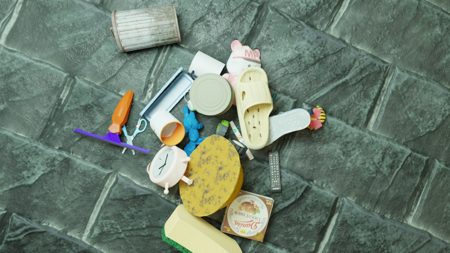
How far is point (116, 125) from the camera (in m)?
1.019
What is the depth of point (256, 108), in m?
0.944
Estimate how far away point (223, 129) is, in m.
1.047
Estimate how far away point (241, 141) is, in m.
1.082
